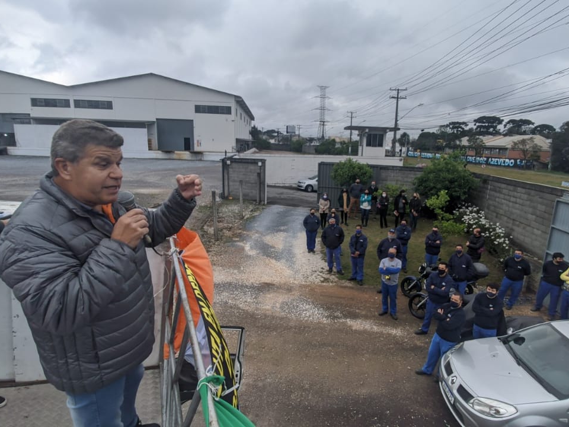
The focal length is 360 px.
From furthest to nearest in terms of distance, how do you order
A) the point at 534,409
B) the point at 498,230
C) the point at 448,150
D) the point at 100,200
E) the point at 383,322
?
the point at 448,150 > the point at 498,230 > the point at 383,322 > the point at 534,409 > the point at 100,200

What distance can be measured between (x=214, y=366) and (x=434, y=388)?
511 centimetres

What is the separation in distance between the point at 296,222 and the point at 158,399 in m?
12.4

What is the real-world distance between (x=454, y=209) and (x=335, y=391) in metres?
11.3

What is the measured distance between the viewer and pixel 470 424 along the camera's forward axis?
438 cm

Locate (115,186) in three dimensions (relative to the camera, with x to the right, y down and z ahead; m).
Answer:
(-0.81, -0.13, 1.79)

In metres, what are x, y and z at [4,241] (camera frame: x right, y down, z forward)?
(-1.13, 0.11, 1.55)

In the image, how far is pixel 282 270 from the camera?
10350mm

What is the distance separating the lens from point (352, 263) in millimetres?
9763

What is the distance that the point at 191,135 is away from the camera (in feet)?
151

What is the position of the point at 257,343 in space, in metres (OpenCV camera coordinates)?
(-0.48, 2.40, 6.67)

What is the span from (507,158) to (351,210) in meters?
47.3

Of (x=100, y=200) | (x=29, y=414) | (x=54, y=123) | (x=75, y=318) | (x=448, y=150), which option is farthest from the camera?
(x=448, y=150)

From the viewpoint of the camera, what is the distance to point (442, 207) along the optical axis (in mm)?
14126

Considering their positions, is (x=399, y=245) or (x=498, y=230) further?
(x=498, y=230)

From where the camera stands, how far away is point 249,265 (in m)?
10.5

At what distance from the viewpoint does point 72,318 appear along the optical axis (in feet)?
4.82

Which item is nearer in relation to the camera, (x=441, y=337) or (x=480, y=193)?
(x=441, y=337)

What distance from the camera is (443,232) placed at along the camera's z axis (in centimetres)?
1296

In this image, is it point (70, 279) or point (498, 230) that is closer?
point (70, 279)

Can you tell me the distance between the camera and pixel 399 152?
186ft

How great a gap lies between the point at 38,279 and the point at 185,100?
4730 centimetres

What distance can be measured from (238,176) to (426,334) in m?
13.9
